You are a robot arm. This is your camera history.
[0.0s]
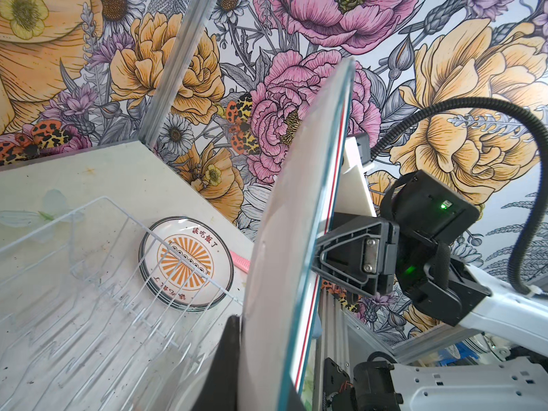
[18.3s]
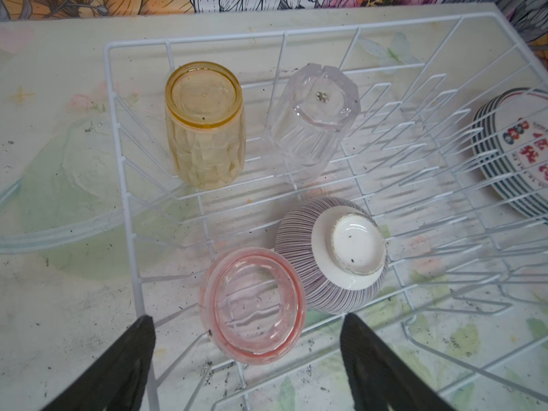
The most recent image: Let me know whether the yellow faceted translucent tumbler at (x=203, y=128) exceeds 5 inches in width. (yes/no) No.
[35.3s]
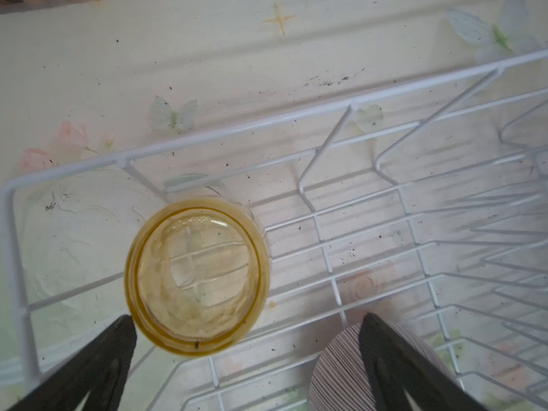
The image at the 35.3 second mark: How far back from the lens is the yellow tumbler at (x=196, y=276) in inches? It's about 8.1 inches away.
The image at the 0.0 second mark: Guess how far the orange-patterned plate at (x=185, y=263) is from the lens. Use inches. Its depth is about 18.4 inches.
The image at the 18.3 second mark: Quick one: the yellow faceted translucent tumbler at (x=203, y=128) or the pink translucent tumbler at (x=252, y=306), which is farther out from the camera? The pink translucent tumbler sits farther back.
